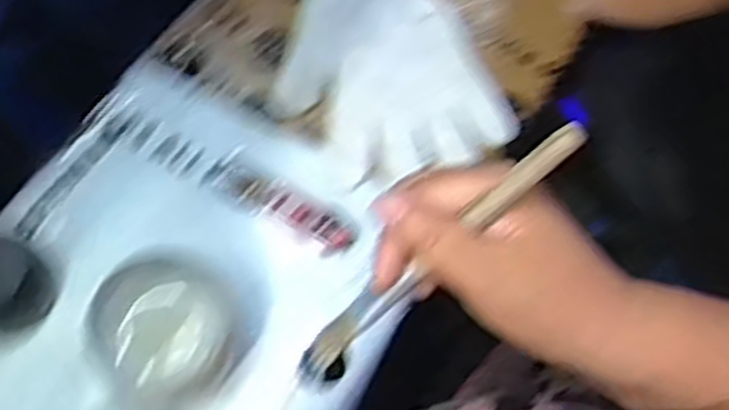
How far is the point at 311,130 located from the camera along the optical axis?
2.009 ft

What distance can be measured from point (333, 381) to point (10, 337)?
0.198 metres

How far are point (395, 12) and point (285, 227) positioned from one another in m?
0.181

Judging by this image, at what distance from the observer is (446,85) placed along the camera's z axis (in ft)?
2.031

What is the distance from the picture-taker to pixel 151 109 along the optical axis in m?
0.593

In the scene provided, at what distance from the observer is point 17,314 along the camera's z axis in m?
0.528

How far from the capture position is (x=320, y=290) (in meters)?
0.558

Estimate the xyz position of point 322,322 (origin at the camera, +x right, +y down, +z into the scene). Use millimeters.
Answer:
(-27, 71, 549)

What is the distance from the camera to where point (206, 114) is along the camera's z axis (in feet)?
1.947

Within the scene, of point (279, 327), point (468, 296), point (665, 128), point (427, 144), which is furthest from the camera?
point (665, 128)

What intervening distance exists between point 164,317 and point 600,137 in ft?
1.506

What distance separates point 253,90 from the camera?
61.6 centimetres

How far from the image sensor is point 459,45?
2.055ft

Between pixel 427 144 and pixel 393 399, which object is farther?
pixel 393 399

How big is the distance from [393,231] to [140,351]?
214 millimetres

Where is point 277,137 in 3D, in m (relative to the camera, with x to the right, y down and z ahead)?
(-0.060, -0.046, 0.595)

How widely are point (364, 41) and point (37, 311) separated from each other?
28.3 cm

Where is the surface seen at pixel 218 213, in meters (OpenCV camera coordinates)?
(-0.096, 0.005, 0.575)

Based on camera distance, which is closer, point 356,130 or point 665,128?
point 356,130

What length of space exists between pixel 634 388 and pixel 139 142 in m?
0.354

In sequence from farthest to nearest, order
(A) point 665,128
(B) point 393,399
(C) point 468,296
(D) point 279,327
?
(A) point 665,128
(B) point 393,399
(D) point 279,327
(C) point 468,296

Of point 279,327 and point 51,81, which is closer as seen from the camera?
point 279,327

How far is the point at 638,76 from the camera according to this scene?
0.746m
